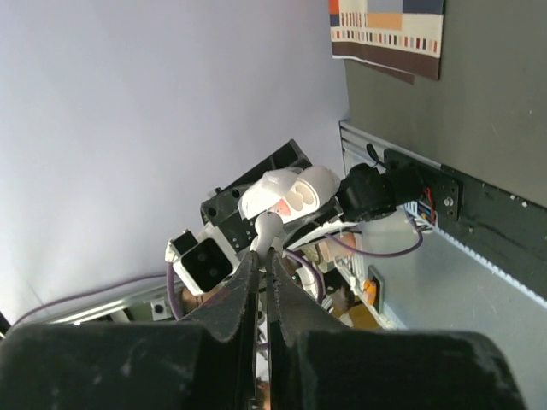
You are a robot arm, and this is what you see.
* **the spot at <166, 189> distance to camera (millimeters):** 781
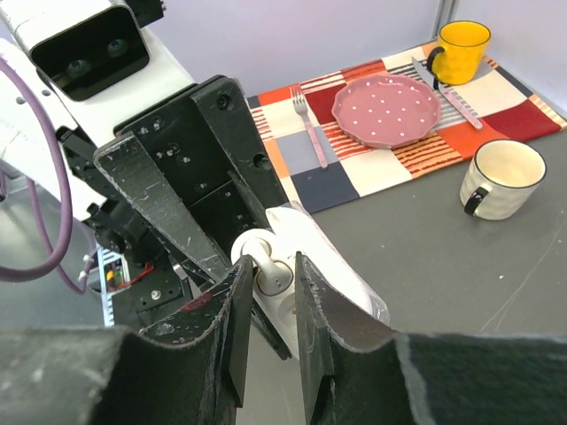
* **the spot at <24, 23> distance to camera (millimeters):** 121
